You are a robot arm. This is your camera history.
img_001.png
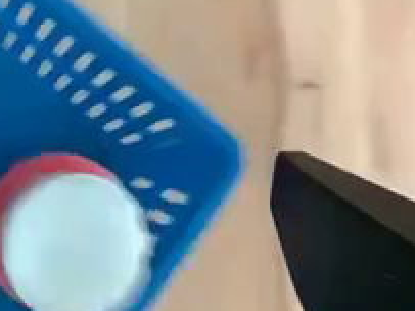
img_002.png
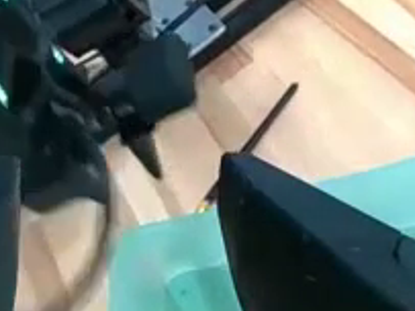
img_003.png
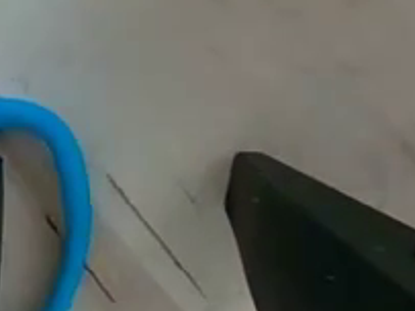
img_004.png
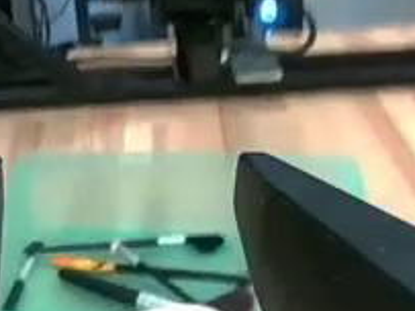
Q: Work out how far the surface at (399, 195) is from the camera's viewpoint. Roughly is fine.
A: 0.59 metres
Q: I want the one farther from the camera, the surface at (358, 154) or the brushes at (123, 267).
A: the surface at (358, 154)
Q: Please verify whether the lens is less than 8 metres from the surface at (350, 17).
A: yes
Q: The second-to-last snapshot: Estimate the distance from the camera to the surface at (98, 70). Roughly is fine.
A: 0.11 metres
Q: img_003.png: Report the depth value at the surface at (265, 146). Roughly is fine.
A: 0.11 metres
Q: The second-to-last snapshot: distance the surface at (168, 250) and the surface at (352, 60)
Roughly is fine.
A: 0.04 metres
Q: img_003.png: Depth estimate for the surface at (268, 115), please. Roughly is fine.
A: 0.11 metres
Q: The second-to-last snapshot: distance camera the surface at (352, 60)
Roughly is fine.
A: 0.11 metres
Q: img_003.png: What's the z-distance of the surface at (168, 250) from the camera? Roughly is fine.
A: 0.11 metres
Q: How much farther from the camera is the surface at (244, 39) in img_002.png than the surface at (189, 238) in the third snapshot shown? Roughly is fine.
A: 0.55 metres
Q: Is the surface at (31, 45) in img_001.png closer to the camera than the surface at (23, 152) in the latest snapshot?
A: yes
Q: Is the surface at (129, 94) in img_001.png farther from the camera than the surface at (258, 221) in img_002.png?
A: yes
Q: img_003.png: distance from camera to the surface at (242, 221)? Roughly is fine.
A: 0.11 metres
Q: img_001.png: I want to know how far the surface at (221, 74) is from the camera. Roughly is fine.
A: 0.24 metres
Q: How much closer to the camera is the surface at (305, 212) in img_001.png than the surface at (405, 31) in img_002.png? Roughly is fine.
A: 0.47 metres
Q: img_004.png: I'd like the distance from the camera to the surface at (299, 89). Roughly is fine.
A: 0.76 metres
